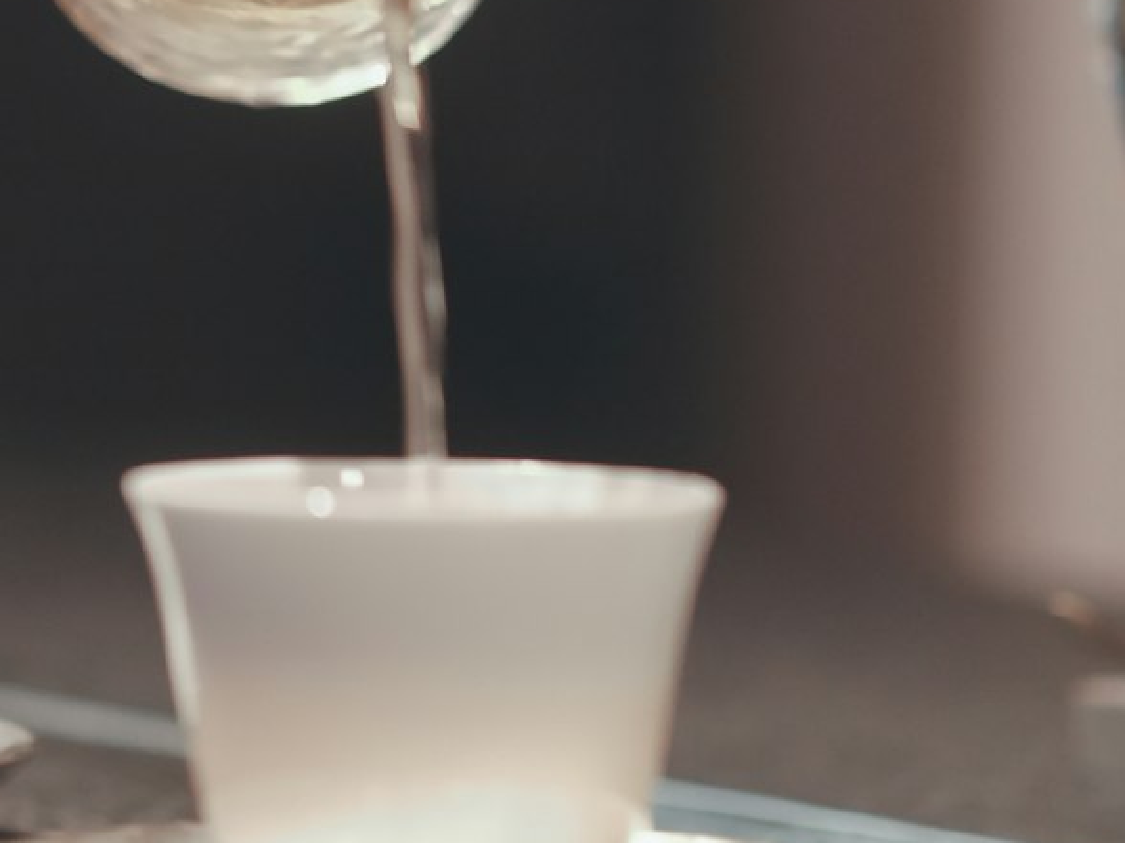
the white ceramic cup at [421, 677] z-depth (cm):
49.8
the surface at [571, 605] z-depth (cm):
49.9
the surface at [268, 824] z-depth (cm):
50.5
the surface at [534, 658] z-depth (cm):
49.9
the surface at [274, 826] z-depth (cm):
50.5
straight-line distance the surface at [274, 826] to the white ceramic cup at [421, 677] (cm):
2.3
